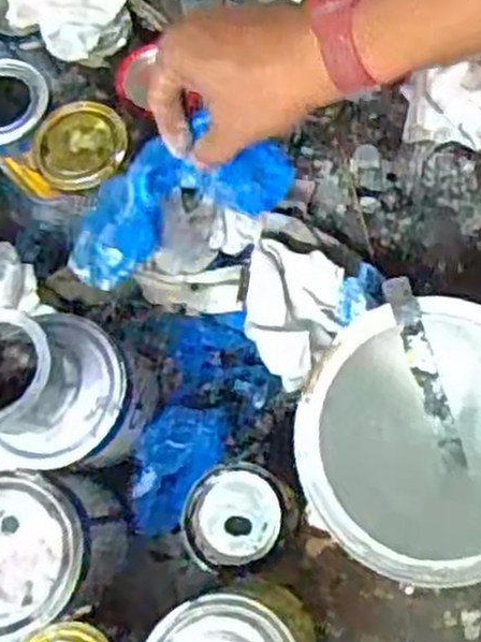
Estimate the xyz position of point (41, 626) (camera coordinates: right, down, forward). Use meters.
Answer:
(-0.123, 0.191, 0.599)

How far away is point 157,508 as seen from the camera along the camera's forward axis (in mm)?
695

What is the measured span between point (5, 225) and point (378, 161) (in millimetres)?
338

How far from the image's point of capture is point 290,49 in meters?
0.439

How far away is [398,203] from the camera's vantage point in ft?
2.465

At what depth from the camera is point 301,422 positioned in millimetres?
528

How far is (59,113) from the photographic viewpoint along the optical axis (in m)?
0.665

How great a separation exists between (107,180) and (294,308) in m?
0.190

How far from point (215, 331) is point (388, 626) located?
0.268 metres

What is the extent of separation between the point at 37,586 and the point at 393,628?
273 millimetres

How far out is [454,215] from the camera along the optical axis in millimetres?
742

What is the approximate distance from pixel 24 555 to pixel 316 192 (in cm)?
37.1

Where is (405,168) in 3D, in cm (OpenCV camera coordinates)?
(15.2, -14.1, 75.5)

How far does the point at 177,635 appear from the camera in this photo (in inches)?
23.09

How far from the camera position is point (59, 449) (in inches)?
24.49

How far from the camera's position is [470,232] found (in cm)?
73.9

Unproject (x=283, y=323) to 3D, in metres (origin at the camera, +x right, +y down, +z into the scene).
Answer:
(0.037, 0.000, 0.704)

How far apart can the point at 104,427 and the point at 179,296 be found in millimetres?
143
